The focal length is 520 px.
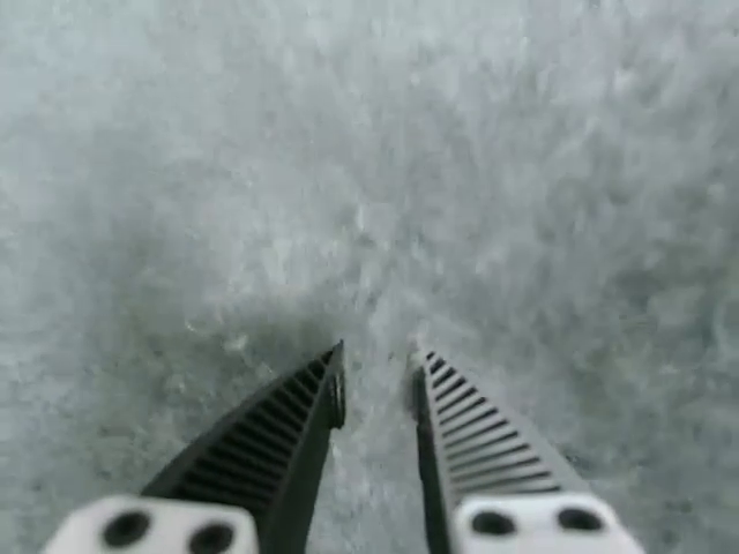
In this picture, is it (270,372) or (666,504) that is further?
(270,372)

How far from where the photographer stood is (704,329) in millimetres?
161

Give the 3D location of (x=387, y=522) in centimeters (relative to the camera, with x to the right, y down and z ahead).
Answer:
(0.5, 7.7, 16.3)

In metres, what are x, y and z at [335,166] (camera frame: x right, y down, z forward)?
(-0.014, -0.043, 0.205)

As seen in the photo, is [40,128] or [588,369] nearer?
[588,369]

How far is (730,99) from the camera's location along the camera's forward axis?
0.181 m

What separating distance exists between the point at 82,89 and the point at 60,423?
15.2cm

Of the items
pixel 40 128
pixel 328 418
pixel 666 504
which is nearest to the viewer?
pixel 328 418

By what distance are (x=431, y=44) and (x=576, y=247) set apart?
10.3 centimetres

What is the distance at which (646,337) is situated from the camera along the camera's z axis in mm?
164

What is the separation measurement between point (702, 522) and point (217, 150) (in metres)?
0.212

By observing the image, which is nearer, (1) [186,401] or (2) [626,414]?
(2) [626,414]

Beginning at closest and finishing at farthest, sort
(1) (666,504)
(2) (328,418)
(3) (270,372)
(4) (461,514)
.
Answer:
(4) (461,514), (2) (328,418), (1) (666,504), (3) (270,372)

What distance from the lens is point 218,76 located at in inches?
9.08

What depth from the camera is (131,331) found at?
0.659 feet

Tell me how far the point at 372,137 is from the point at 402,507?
0.439 ft

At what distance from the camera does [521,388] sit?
0.167m

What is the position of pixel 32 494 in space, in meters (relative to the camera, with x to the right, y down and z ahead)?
(-0.122, 0.079, 0.189)

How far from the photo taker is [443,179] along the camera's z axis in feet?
0.636

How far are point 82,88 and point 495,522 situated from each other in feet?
0.855

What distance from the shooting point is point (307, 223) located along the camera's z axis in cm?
20.0

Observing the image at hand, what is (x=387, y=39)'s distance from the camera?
0.716ft

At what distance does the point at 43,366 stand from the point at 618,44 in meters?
0.253
